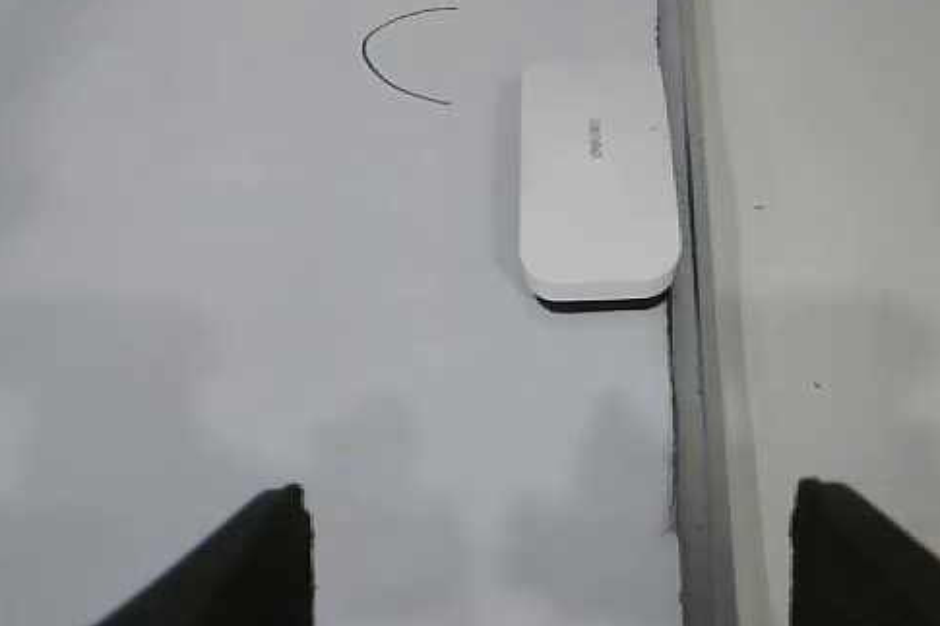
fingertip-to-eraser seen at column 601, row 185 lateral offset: right by 25 millimetres
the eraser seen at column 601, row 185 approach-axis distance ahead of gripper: 255 millimetres
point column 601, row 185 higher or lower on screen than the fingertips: higher
